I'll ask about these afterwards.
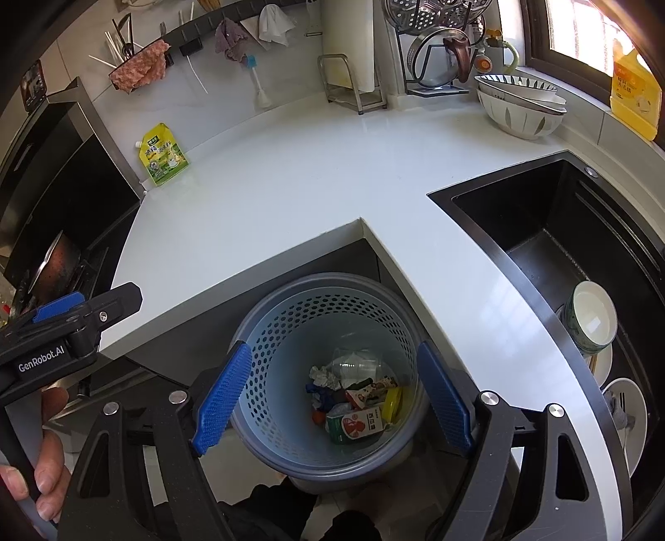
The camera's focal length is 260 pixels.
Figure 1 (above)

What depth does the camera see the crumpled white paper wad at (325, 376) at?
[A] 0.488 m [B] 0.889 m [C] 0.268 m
A
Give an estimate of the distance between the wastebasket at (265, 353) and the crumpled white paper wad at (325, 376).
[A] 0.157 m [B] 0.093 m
A
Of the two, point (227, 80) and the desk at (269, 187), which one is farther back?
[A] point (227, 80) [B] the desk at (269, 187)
A
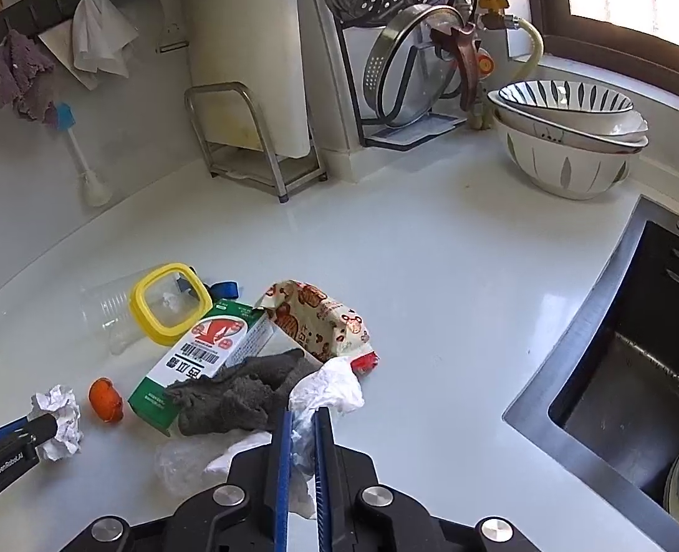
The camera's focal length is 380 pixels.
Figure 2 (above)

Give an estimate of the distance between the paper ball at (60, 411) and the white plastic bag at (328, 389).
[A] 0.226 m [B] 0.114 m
A
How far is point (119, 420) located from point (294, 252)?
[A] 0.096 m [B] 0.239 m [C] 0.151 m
B
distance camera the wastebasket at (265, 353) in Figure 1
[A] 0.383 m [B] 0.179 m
A
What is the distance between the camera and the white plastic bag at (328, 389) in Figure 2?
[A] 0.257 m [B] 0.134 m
B
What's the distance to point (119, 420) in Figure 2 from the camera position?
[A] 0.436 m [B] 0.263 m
B
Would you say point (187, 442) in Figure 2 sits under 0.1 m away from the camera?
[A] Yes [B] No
B
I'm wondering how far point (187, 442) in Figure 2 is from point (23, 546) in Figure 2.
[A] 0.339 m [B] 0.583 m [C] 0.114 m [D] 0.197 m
D
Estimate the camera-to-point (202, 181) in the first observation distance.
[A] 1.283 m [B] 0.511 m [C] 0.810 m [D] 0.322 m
B
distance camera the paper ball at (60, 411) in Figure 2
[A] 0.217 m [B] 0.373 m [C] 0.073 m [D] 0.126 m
A
